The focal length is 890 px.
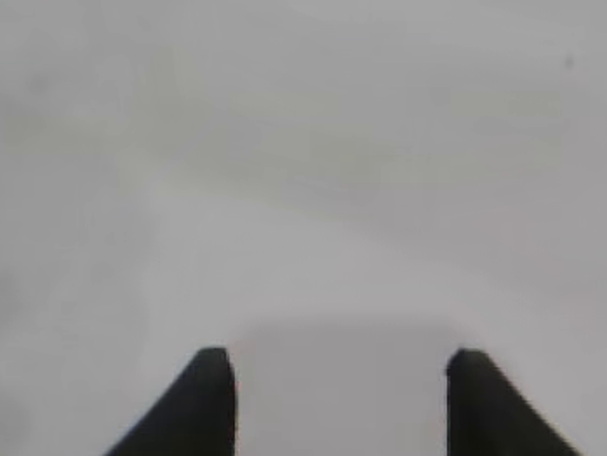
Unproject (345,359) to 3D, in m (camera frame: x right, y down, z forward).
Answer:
(0.013, 0.040, 0.272)

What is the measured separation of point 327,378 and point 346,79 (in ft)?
0.375

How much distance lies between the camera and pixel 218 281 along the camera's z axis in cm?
28.4

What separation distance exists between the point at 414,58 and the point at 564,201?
7.9 centimetres

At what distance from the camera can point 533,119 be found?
31.6 centimetres

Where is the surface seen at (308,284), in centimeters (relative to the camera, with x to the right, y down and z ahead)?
(0.2, 1.8, 28.3)

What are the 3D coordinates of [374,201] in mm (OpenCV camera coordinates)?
(24, -9, 298)

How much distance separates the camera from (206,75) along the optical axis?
1.065 ft

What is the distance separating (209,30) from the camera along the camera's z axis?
336mm

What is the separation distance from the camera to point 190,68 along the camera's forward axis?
12.83 inches

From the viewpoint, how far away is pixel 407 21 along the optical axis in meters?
0.342

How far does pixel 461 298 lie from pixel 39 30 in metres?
0.185

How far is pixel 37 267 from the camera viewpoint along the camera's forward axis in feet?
0.946

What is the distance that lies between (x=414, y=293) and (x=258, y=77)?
0.101m

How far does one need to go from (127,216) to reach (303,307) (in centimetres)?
6.6

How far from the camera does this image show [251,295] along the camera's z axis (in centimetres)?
28.2

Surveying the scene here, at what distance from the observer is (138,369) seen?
27.3cm

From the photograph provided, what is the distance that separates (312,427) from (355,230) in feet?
0.217
